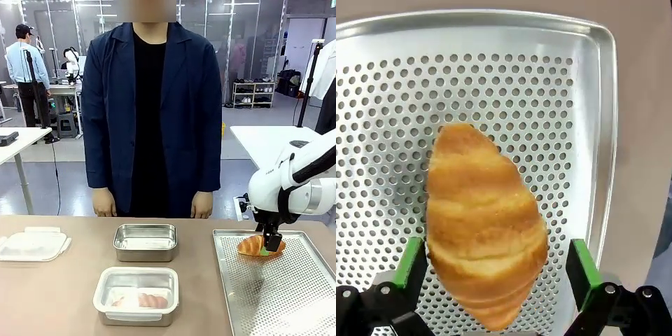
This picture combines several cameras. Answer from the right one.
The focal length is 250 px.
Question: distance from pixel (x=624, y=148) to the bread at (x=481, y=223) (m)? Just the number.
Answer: 0.13

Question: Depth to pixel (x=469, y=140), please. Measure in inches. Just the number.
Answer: 5

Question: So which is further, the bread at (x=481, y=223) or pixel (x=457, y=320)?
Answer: pixel (x=457, y=320)

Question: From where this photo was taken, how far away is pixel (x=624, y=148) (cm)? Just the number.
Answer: 18

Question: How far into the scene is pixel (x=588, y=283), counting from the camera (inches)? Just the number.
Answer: 4

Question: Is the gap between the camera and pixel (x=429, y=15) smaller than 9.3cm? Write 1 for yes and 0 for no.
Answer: 0

